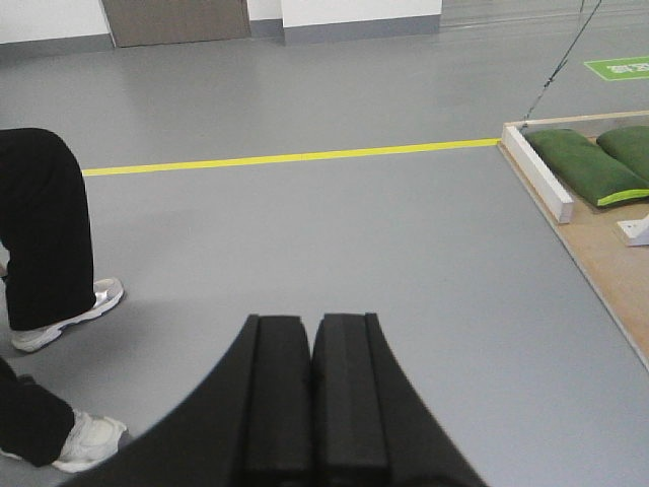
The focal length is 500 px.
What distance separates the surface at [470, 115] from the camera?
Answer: Around 214 centimetres
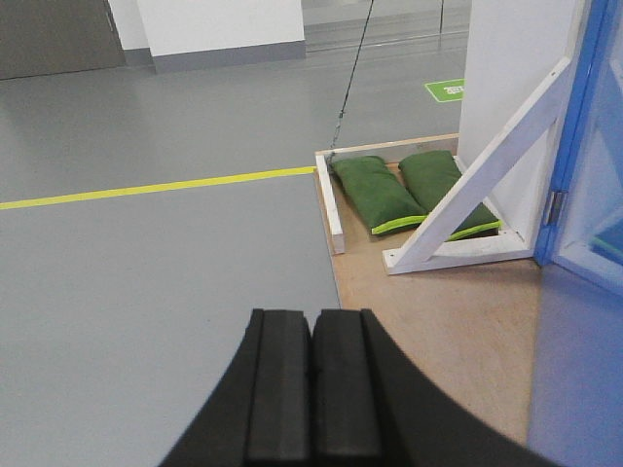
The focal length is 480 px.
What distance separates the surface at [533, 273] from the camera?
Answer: Around 132 centimetres
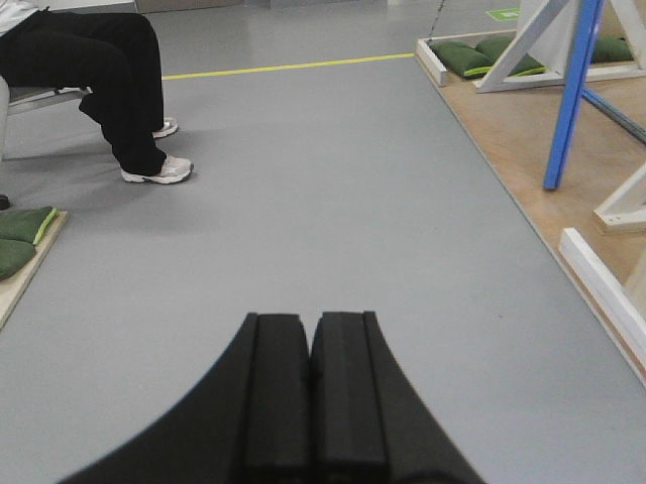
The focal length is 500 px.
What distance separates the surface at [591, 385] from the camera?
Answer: Around 108 centimetres
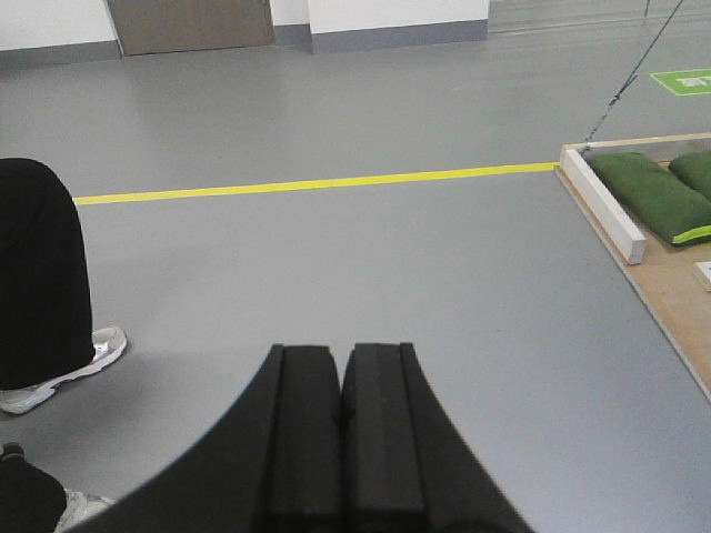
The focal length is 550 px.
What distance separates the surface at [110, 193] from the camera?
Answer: Around 199 centimetres
